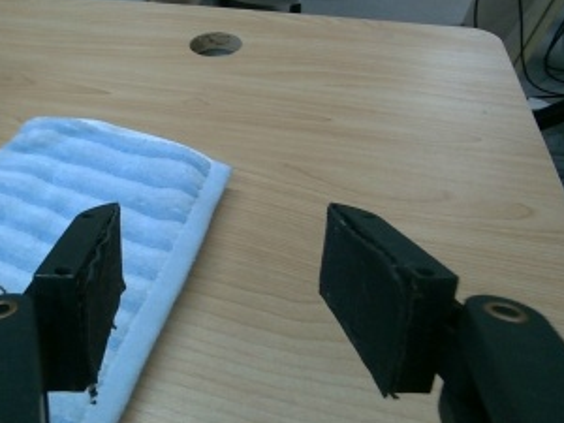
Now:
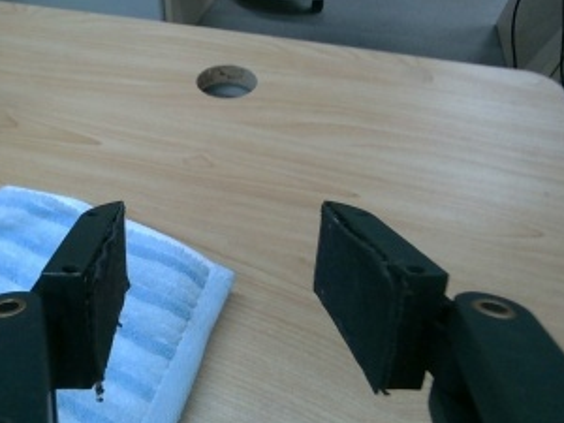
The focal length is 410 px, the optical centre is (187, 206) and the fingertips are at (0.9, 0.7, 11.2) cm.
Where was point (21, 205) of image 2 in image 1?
[51, 127]
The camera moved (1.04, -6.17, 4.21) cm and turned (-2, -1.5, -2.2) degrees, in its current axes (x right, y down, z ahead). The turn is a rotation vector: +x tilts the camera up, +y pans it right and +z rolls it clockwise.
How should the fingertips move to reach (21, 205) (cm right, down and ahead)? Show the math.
In image 1: (51, 127)
Lens distortion: small
With the camera's turn undone = (51, 127) rotated by (2, 1.5, 2.2) degrees = (65, 108)
Disparity in y = 108 - 205 = -97 px
Pixels from centre = 108 - 206 = -98 px
Depth = (focal length * move down - pixels from centre * move ahead) / disparity = (410 * (-6.17) - (-98) * 4.21) / (-97) = (-2529.7 - (-412.58)) / (-97) = -2117.12 / (-97) = 21.8 cm
Right of the camera = (x - centre x) * depth / focal length = (21 - 187) * 21.8 / 410 = -8.8 cm
Down from the camera = (y - centre y) * depth / focal length = (205 - 206) * 21.8 / 410 = -0.1 cm
Offset = (right, down, depth) - fingertips = (-8.8, -0.1, 21.8) - (0.9, 0.7, 11.2) = (-9.7, -0.8, 10.6) cm
Between the fingers? no
